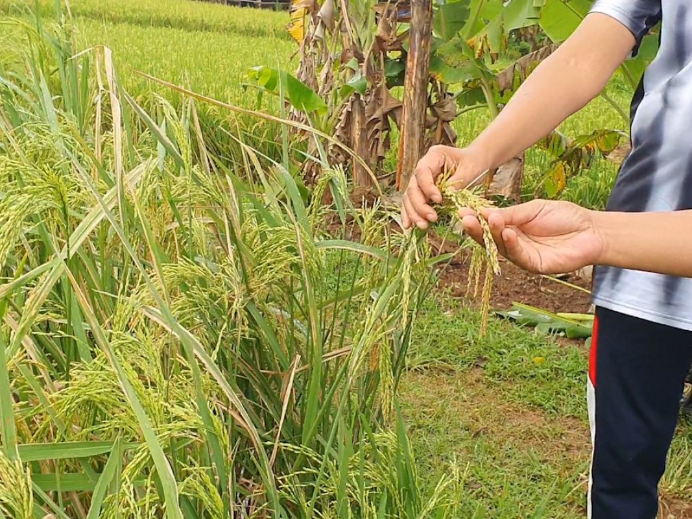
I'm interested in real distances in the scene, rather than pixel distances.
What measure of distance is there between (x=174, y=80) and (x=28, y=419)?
4379 millimetres

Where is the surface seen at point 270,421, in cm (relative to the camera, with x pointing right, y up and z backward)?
(-11, -23, -112)

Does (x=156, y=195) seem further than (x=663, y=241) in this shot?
Yes

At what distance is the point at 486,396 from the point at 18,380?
4.77 ft

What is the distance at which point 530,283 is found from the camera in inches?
109

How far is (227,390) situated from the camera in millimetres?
820

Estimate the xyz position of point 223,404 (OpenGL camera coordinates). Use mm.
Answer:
(-153, -181, -993)

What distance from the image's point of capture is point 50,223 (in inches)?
41.6

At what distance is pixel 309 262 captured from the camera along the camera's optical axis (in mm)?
1050

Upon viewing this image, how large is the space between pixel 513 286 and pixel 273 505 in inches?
76.5

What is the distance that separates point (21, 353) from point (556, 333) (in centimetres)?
187

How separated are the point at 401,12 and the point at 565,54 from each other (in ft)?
7.12

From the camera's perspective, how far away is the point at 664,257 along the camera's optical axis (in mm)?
786

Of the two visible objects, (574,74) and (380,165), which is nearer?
(574,74)

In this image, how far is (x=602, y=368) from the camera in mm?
1195

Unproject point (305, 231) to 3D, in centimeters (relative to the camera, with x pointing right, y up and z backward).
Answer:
(-6, 4, -113)

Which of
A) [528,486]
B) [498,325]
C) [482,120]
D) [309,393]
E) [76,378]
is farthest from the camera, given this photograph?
[482,120]

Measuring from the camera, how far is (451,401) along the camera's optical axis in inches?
81.5

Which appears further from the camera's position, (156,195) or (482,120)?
(482,120)

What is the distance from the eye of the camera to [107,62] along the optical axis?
1047mm

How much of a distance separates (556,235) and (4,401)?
54cm

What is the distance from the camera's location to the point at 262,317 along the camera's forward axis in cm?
109

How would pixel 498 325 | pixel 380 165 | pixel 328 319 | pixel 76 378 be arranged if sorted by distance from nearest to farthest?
pixel 76 378
pixel 328 319
pixel 498 325
pixel 380 165
